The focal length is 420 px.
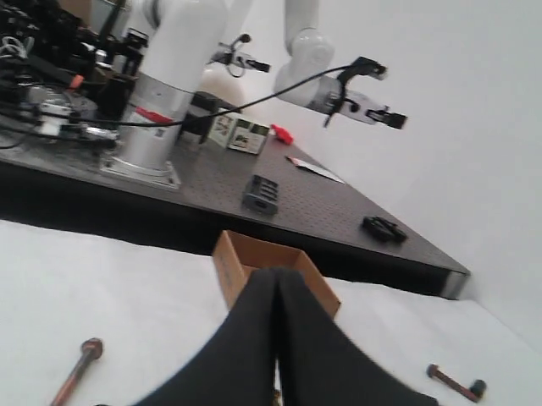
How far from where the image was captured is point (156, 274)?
559mm

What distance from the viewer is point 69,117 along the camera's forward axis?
0.672 metres

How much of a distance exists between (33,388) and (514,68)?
1147 millimetres

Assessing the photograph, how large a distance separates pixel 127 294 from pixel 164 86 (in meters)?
0.346

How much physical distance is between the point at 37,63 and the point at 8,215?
31.4cm

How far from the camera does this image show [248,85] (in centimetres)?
243.5

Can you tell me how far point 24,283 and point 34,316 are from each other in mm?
54

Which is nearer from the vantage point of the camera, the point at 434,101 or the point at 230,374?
the point at 230,374

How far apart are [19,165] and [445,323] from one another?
2.542ft

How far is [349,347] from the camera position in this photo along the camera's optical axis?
78mm

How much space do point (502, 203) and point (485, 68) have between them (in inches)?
14.61

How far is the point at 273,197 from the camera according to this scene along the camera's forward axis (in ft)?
2.781

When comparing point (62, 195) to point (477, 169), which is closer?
point (62, 195)

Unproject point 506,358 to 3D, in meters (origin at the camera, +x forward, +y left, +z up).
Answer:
(0.764, -0.425, -0.314)

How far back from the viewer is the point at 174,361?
0.422 metres

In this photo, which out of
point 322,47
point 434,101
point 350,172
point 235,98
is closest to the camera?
point 322,47

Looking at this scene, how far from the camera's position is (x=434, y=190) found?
1.180 m

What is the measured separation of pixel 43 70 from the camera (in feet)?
2.489

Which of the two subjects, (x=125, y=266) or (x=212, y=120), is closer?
(x=125, y=266)

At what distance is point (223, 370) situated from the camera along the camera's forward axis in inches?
2.74

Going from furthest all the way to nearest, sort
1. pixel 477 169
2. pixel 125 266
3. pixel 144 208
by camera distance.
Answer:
1. pixel 477 169
2. pixel 144 208
3. pixel 125 266

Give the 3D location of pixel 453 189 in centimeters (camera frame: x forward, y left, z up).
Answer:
(112.4, -48.6, -1.3)

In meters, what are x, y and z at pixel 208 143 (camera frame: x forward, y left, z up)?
(1.210, 0.182, 0.121)
